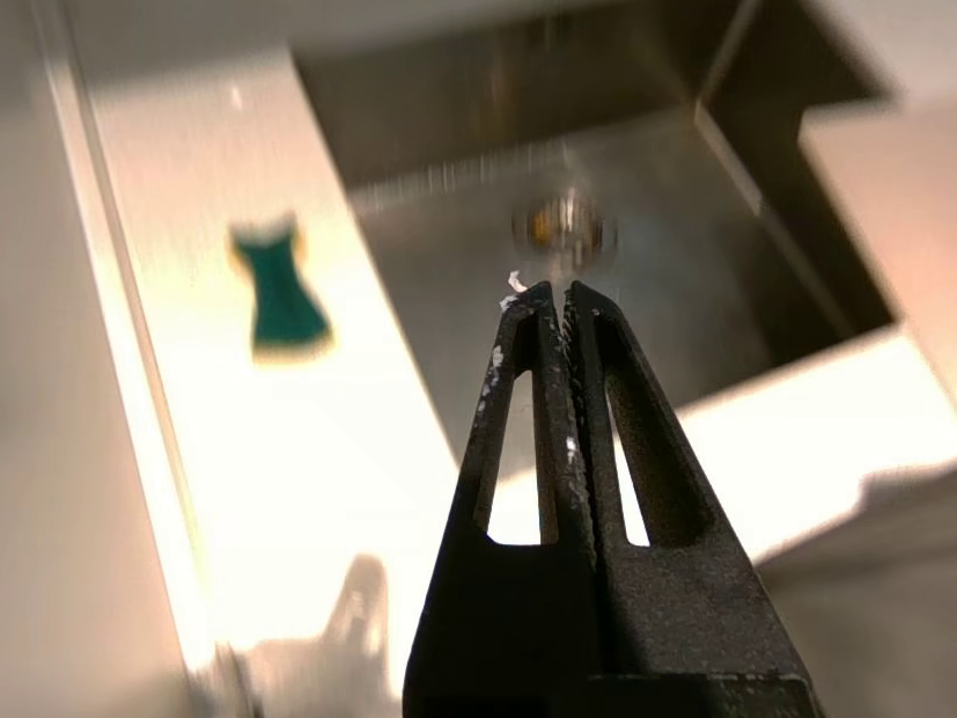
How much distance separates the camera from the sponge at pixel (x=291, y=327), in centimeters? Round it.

The depth is 49 cm.

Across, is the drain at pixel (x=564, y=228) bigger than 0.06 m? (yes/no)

yes

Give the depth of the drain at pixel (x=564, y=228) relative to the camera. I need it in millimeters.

820 mm, roughly.

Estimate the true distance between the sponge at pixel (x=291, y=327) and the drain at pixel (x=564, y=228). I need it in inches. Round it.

The distance is about 16 in.

